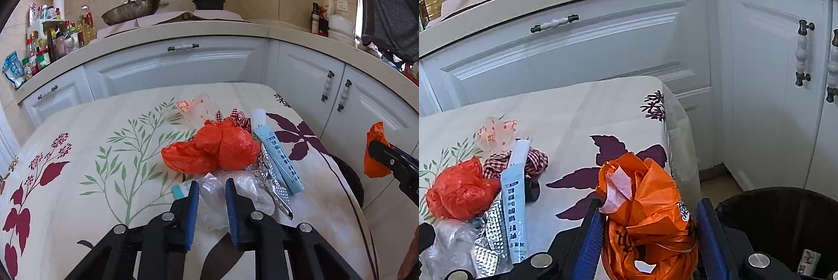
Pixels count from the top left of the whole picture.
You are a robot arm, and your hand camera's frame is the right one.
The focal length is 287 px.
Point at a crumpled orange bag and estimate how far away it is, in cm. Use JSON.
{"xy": [645, 230], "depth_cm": 10.6}
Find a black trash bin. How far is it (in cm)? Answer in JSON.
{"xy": [835, 222], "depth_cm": 38.0}
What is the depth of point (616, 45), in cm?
70.9
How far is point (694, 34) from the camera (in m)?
0.747
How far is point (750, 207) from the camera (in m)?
0.445
